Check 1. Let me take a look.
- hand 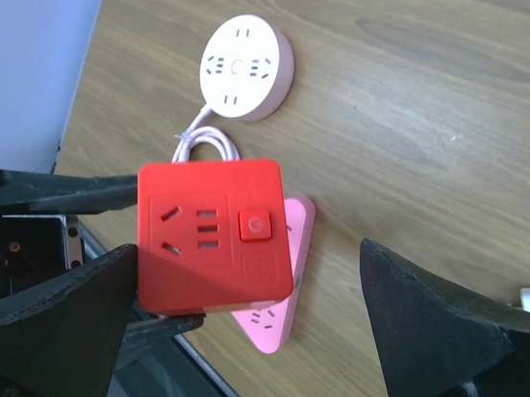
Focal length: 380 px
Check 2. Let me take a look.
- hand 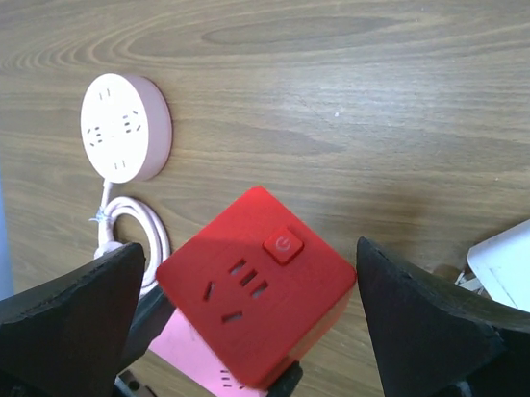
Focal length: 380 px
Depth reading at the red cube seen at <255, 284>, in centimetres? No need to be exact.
14 centimeters

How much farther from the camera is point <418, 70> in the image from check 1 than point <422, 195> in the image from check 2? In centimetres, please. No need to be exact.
7 centimeters

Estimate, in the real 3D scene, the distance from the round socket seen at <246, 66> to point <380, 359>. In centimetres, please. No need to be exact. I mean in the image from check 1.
31 centimeters

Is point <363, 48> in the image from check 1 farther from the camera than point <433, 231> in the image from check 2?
Yes

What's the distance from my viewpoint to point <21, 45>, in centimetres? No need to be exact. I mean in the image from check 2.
47 centimeters

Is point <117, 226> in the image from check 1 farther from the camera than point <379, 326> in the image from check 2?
Yes

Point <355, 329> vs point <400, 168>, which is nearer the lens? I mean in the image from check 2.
Point <400, 168>

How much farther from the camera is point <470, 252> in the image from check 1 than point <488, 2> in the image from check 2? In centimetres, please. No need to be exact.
8 centimeters

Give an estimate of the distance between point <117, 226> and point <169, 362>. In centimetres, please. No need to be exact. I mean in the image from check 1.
20 centimeters

